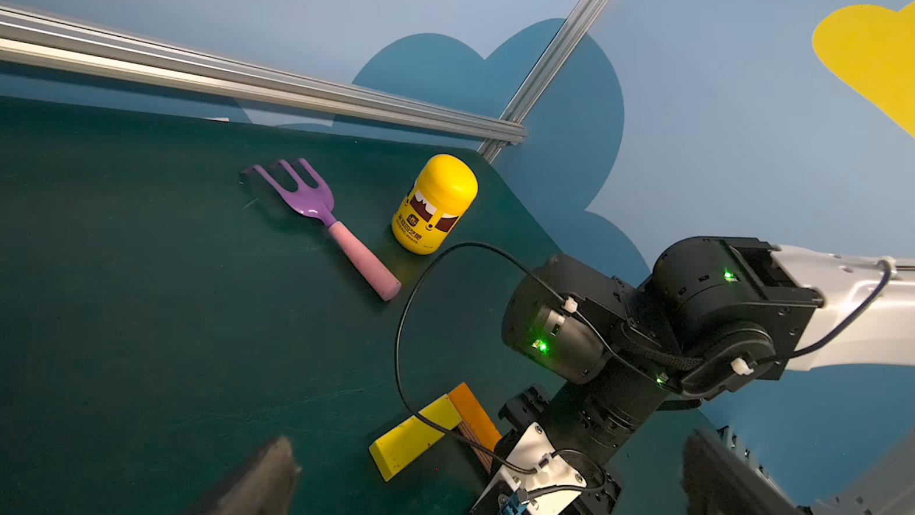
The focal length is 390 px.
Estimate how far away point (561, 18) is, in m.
0.72
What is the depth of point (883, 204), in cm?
54.6
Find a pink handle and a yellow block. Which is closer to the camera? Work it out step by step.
Pink handle: pixel (372, 270), depth ≈ 41.1 cm
Yellow block: pixel (410, 438), depth ≈ 32.4 cm
Compare the depths: 32.4 < 41.1
Closer: yellow block
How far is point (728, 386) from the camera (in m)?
0.23
